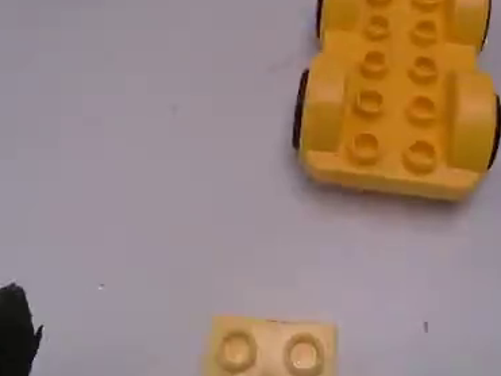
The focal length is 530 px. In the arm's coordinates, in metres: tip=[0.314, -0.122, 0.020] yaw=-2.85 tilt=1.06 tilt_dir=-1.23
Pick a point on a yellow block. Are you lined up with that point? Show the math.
Yellow block: pixel (269, 369)
Where the gripper would land if lowered straight down: (306, 356)
Error right in the picture ~ -0.009 m
Error up in the picture ~ -0.002 m
Picture right, in the arm's axes = (cos(yaw), sin(yaw)) = (cos(-2.85), sin(-2.85)) = (-0.958, -0.287)
Picture up, in the arm's axes = (-sin(yaw), cos(yaw)) = (0.287, -0.958)
Move = error right * picture right + error up * picture up = -0.009 * (-0.958, -0.287) + (-0.002) * (0.287, -0.958) = (0.008, 0.004) m
Goal = tip + move = (0.314, -0.122) + (0.008, 0.004) = (0.322, -0.118) m
Length of the move = sqrt(0.008**2 + 0.004**2) = 0.009 m
Lined up (within 0.02 m)? 0.009 < 0.02, so yes
